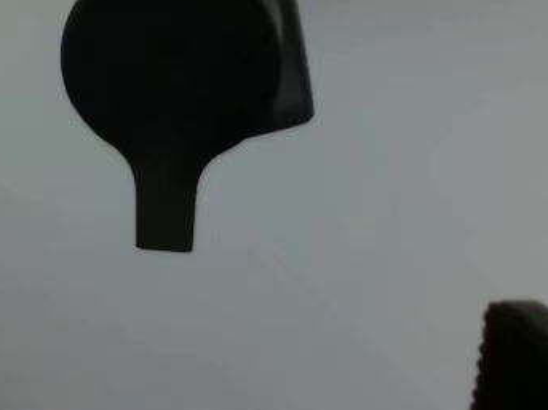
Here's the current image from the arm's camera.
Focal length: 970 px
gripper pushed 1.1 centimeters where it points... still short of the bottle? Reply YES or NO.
YES

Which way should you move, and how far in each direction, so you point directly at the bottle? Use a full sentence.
The end effector points straight at the bottle after shifting 0.1 centimeters right and 3.2 centimeters up.

